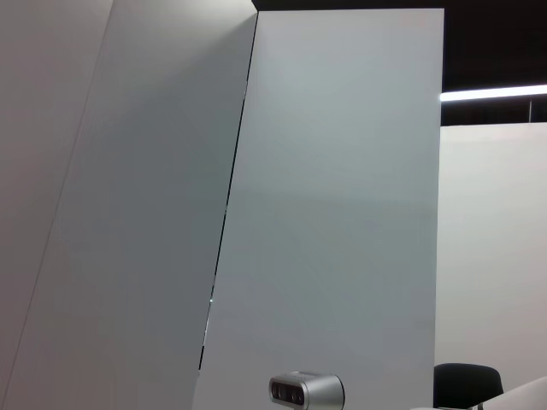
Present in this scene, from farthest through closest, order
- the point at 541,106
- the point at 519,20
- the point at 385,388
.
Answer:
the point at 541,106
the point at 519,20
the point at 385,388

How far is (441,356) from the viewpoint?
8.621 ft

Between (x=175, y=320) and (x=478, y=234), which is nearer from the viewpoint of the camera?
(x=175, y=320)

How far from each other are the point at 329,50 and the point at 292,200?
1.136ft

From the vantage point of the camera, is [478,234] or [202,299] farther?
[478,234]

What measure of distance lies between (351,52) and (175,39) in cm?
39.4

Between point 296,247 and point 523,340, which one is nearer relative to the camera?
point 296,247

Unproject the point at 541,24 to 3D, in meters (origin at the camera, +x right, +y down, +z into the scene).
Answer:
(1.776, -1.190, 3.400)

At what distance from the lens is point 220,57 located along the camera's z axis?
105.0 cm

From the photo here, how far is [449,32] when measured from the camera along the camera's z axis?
11.904 feet

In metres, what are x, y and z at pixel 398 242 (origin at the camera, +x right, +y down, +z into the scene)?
(0.237, 0.063, 0.940)

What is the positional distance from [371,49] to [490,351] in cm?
199.3

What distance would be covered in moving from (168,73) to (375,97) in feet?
1.383

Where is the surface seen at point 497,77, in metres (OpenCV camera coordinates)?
(1.722, -0.976, 3.930)

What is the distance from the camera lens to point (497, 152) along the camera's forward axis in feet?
9.750

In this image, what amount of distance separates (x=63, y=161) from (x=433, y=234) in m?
0.623

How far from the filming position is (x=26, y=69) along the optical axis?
2.019 ft

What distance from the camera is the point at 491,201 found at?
9.404 feet

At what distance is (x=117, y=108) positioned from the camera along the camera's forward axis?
2.491 ft

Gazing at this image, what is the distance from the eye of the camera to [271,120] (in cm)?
109.9

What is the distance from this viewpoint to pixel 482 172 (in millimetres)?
2951

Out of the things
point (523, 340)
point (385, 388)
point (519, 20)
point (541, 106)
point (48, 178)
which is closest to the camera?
point (48, 178)

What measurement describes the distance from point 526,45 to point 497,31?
9.54 inches
